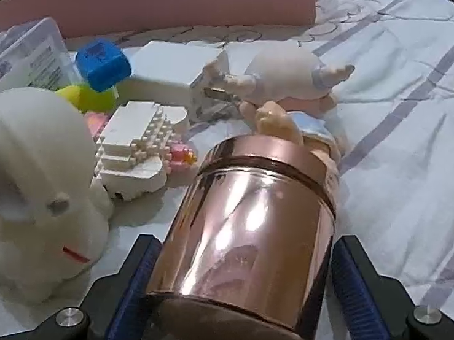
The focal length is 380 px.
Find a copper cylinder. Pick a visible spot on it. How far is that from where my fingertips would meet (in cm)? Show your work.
Where the fingertips would meet: at (248, 253), depth ≈ 12.9 cm
Copper cylinder: at (237, 284), depth ≈ 7.9 cm
Forward = object depth - fingertip depth = 7.9 - 12.9 = -5.0 cm
Right of the fingertips ≈ -0.3 cm
Down from the fingertips ≈ -0.7 cm
Straight-line distance = √(forward² + right² + down²) = √((-5.0)² + (-0.3)² + (-0.7)²) = 5.1 cm
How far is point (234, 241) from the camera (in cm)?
8.6
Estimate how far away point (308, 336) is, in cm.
8.1
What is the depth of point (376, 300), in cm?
7.8
